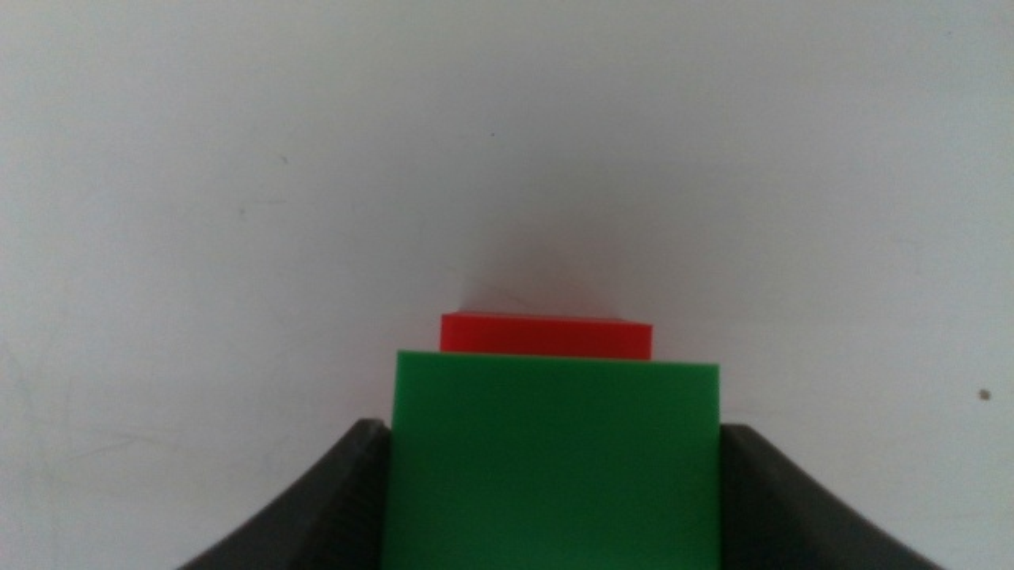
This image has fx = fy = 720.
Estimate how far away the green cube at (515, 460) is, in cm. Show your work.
Real size ~ 5.1 cm
Opposite edges: (392, 460), (718, 460)
Apparent size = 718 - 392 = 326 px
Distance from the camera = focal length * real size / apparent size = 720 * 5.1 / 326 = 11.3 cm
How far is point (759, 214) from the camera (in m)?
0.221
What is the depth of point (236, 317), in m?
0.224
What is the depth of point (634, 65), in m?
0.221
